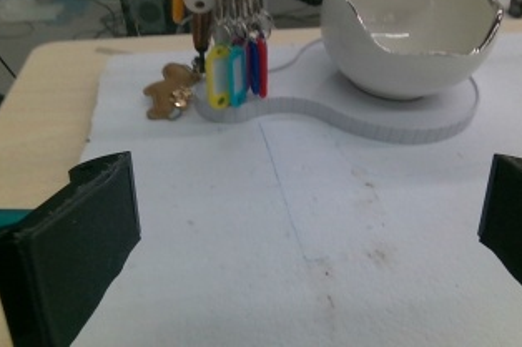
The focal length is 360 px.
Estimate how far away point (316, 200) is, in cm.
23.6
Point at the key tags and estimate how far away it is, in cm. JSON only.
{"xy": [238, 73], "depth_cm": 26.5}
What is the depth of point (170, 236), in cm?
21.1
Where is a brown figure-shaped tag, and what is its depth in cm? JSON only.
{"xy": [168, 93], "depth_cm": 29.9}
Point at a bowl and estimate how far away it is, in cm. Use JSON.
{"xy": [409, 27], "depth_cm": 33.3}
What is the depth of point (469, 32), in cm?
28.8
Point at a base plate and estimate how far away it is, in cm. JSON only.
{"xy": [386, 120], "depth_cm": 28.3}
